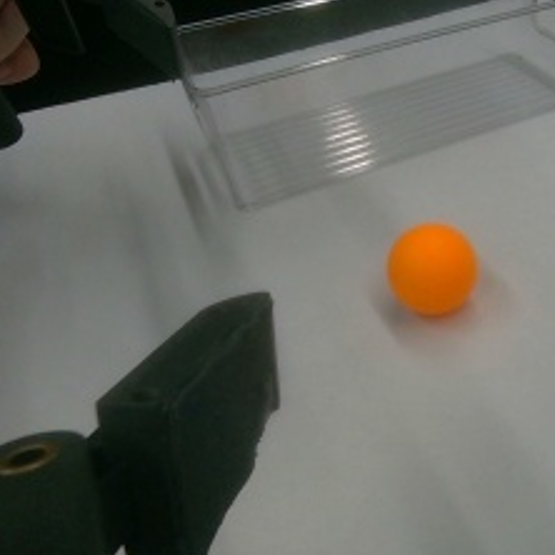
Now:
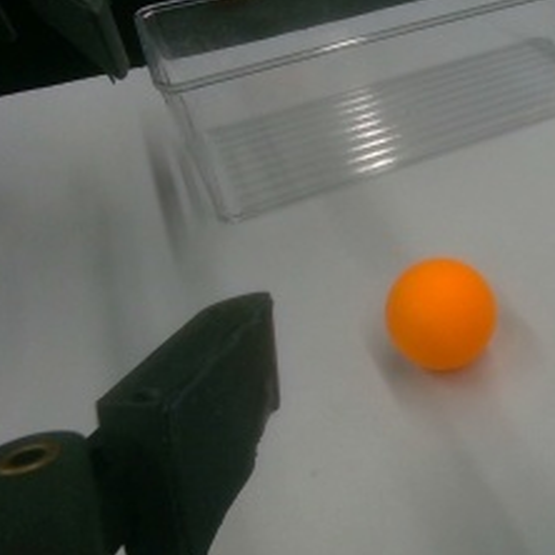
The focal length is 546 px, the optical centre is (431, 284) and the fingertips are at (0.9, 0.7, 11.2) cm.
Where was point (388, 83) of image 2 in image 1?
[381, 93]
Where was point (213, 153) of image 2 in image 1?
[230, 153]
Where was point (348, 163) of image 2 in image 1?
[347, 160]
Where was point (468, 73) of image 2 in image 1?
[450, 83]
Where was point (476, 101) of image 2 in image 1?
[456, 107]
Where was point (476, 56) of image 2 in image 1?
[456, 68]
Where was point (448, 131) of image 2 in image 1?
[433, 133]
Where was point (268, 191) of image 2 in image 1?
[279, 184]
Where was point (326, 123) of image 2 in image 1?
[329, 127]
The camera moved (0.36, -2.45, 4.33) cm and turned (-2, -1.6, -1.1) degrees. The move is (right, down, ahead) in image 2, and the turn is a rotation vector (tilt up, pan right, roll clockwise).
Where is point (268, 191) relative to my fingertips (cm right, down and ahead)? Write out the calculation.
Match in image 1: (279, 184)
Lens distortion: small
With the camera's turn undone = (279, 184) rotated by (2, 1.6, 1.1) degrees = (296, 162)
Disparity in y = 162 - 191 = -29 px
Pixels from centre = 162 - 284 = -122 px
Depth = (focal length * move down - pixels from centre * move ahead) / disparity = (546 * (-2.45) - (-122) * 4.33) / (-29) = (-1337.7 - (-528.26)) / (-29) = -809.44 / (-29) = 27.9 cm
Right of the camera = (x - centre x) * depth / focal length = (268 - 431) * 27.9 / 546 = -8.3 cm
Down from the camera = (y - centre y) * depth / focal length = (191 - 284) * 27.9 / 546 = -4.8 cm
From the fingertips = (right, down, depth) - fingertips = (-8.3, -4.8, 27.9) - (0.9, 0.7, 11.2) = (-9.2, -5.5, 16.7) cm
Between the fingers? no
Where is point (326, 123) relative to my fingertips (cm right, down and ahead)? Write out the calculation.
Match in image 1: (329, 127)
Lens distortion: small
With the camera's turn undone = (329, 127) rotated by (2, 1.6, 1.1) degrees = (347, 105)
Disparity in x = 347 - 326 = 21 px
Pixels from centre = 347 - 431 = -84 px
Depth = (focal length * move right - pixels from centre * move ahead) / disparity = (546 * 0.36 - (-84) * 4.33) / 21 = (196.56 - (-363.72)) / 21 = 560.28 / 21 = 26.7 cm
Right of the camera = (x - centre x) * depth / focal length = (326 - 431) * 26.7 / 546 = -5.1 cm
Down from the camera = (y - centre y) * depth / focal length = (123 - 284) * 26.7 / 546 = -7.9 cm
From the fingertips = (right, down, depth) - fingertips = (-5.1, -7.9, 26.7) - (0.9, 0.7, 11.2) = (-6.0, -8.6, 15.5) cm
Between the fingers? no
